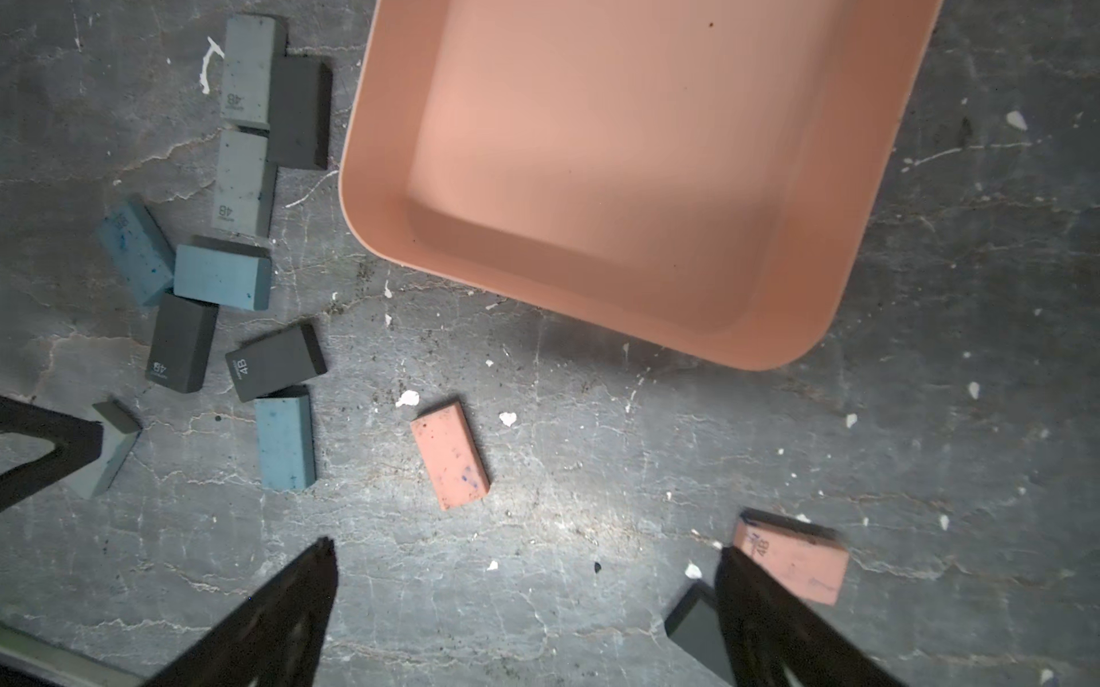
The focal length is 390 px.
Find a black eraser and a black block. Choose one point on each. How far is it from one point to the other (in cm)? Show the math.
Black eraser: at (295, 141), depth ~ 18.2 cm
Black block: at (185, 318), depth ~ 19.4 cm
Offset across the image ~ 9.9 cm
Depth offset = 19.4 - 18.2 = 1.2 cm
Total distance = sqrt(offset across the image**2 + depth offset**2) = sqrt(9.9**2 + 1.2**2) = 10.0 cm
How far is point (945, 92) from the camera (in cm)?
16.2
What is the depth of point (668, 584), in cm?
18.9
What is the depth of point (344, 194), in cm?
14.7
